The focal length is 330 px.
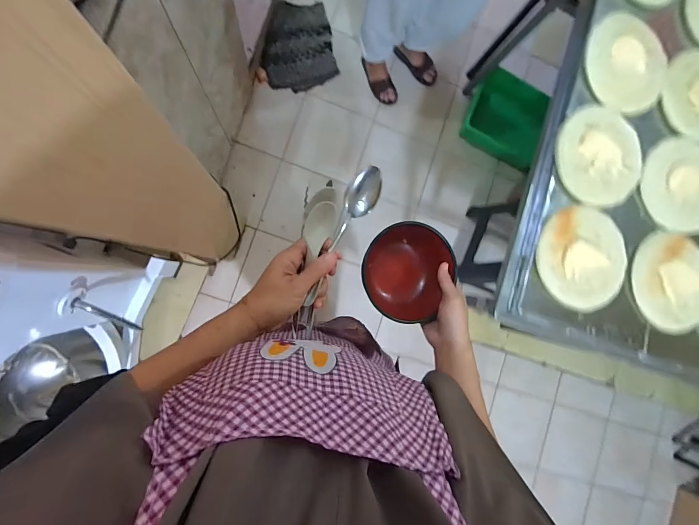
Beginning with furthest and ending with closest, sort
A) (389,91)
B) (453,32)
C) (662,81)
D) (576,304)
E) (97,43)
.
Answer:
1. (389,91)
2. (453,32)
3. (662,81)
4. (576,304)
5. (97,43)

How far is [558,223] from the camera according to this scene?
0.644m

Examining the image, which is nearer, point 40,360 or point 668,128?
point 668,128

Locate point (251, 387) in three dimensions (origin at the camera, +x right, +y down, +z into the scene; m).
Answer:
(-0.063, 0.081, 0.215)

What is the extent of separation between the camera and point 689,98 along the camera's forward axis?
762 millimetres

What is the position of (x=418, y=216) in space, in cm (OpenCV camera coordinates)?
(30.0, -19.8, 145.8)

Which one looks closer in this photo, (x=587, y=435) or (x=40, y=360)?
(x=40, y=360)

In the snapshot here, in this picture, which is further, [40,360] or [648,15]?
[40,360]

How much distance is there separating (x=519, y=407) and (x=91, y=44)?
182.0 centimetres

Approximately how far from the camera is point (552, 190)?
26.90 inches

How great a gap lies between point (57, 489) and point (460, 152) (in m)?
1.634

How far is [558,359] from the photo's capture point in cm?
154.4

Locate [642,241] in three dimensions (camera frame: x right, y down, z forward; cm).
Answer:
(61.7, -4.4, 70.5)

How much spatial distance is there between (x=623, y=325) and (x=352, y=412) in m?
0.732

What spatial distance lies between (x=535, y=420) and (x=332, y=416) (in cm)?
169.8

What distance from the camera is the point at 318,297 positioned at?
0.385m

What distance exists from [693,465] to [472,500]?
2229mm

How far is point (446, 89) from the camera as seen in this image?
1525 mm

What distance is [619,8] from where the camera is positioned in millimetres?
757

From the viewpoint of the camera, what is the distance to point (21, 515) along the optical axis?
147 mm

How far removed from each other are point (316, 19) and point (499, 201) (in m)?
1.130

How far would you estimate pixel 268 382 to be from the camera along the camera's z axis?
0.223 m

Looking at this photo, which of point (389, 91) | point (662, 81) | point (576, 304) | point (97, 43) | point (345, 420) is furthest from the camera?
point (389, 91)
